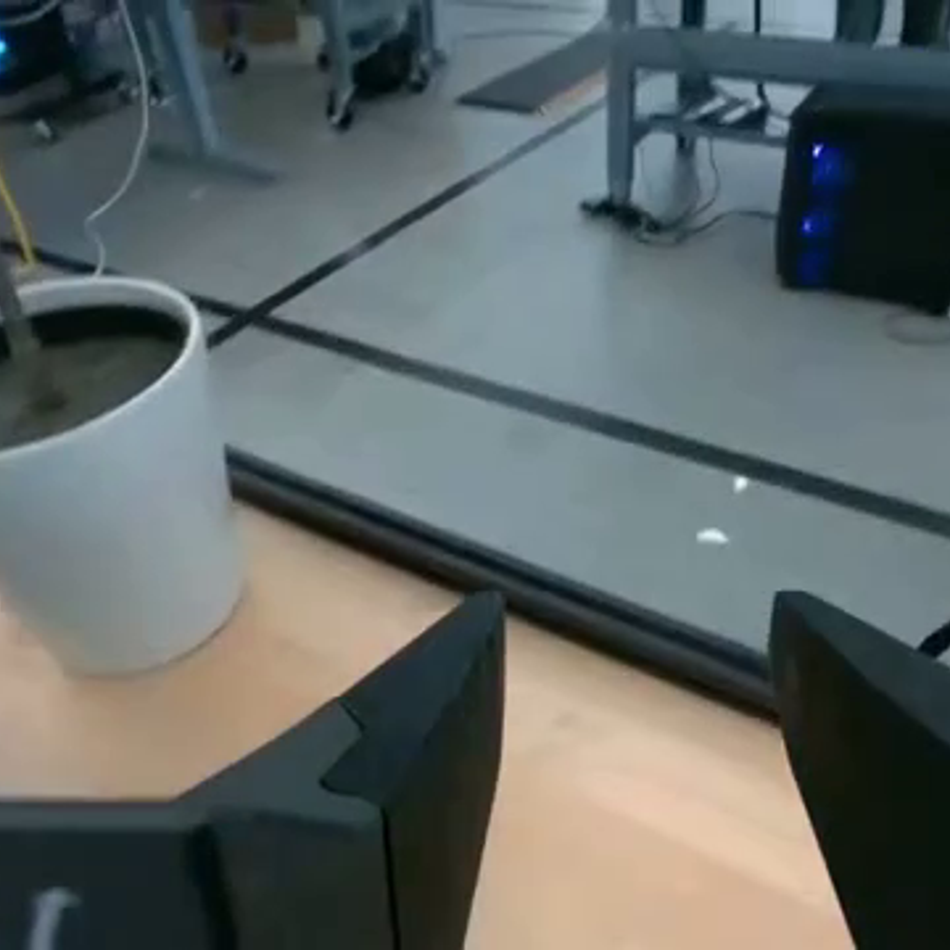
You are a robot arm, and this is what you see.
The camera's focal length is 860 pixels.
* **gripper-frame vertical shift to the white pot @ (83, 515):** down by 6.2cm
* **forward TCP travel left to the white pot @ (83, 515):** 18.3cm
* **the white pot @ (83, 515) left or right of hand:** left
